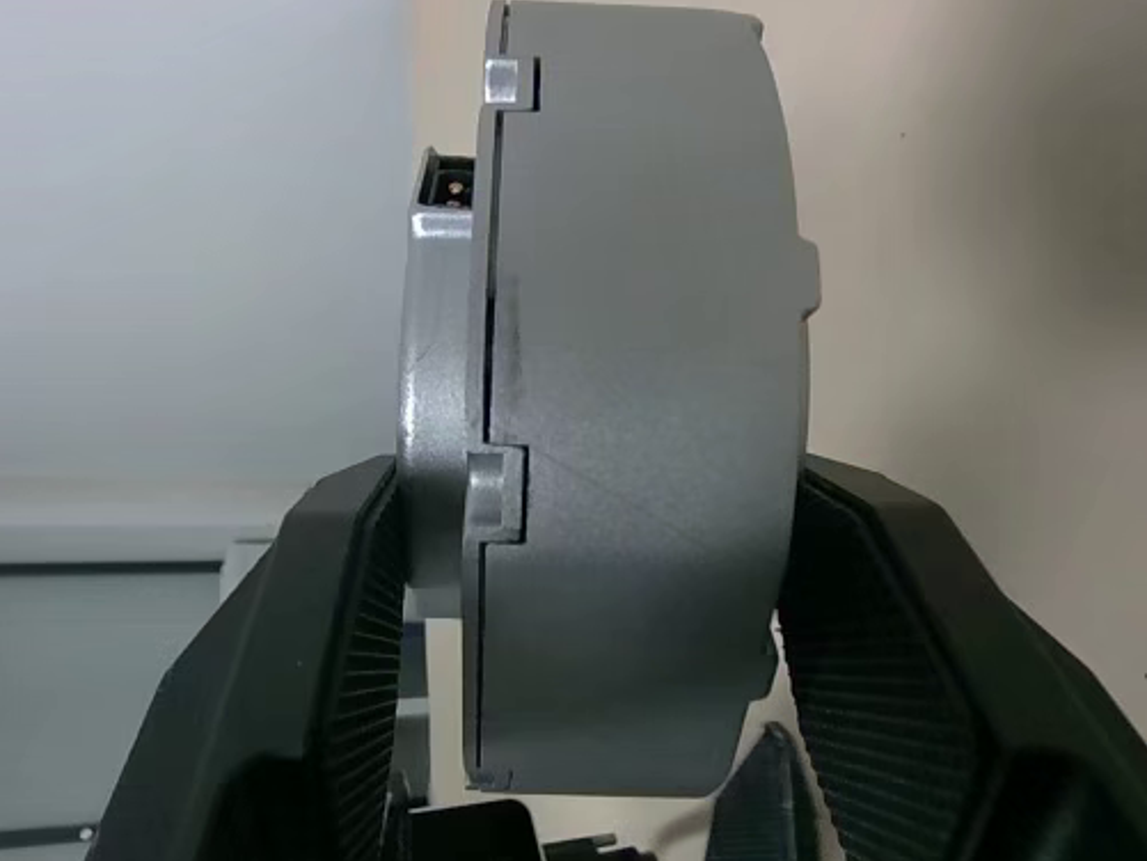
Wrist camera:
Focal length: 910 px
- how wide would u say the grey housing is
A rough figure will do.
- 4 cm.
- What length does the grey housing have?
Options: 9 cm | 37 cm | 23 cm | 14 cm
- 9 cm
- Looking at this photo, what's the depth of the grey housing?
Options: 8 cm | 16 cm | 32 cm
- 8 cm
